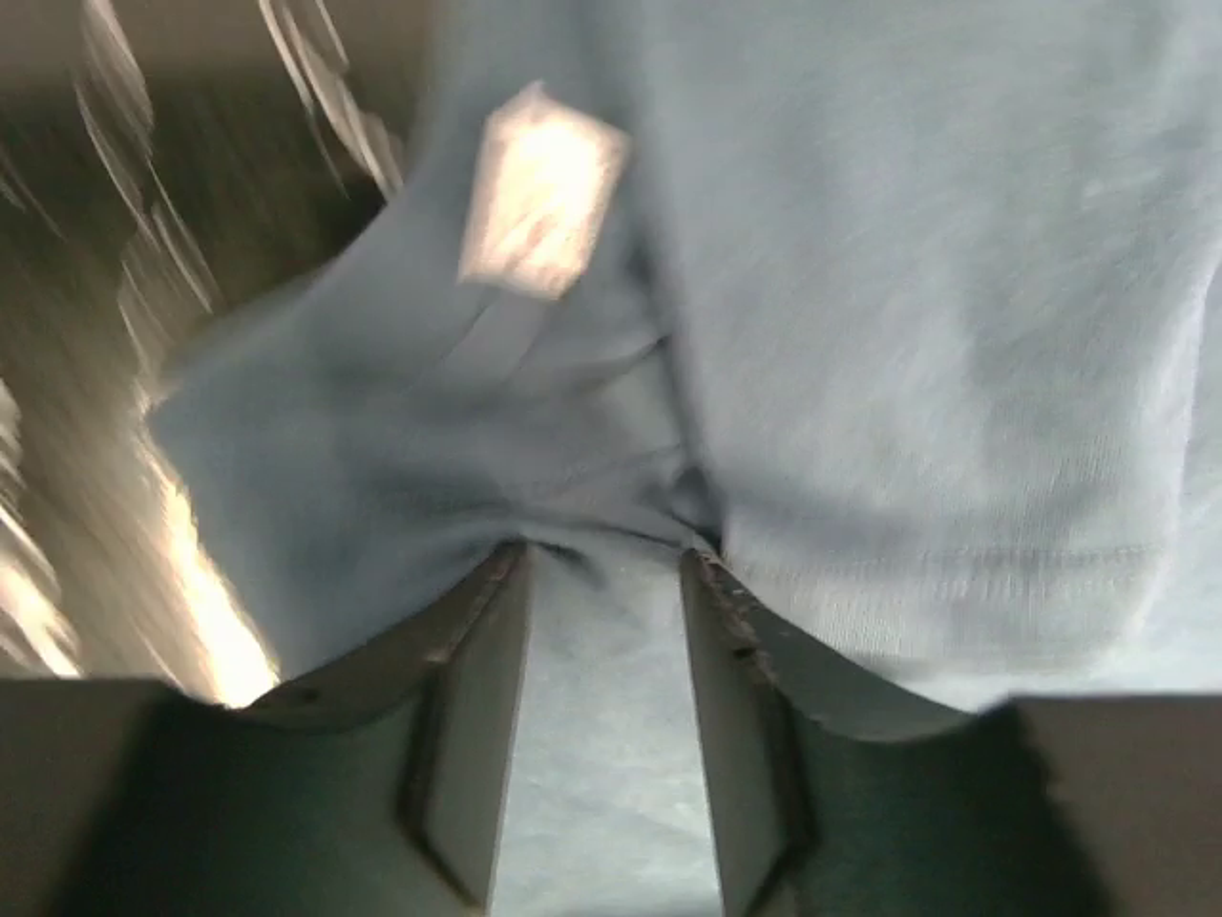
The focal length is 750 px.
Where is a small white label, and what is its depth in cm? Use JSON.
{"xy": [548, 161], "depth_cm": 12.3}
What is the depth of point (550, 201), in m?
0.125
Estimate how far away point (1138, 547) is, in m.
0.159
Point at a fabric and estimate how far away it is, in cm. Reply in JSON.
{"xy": [881, 342], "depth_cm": 13.9}
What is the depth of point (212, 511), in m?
0.136
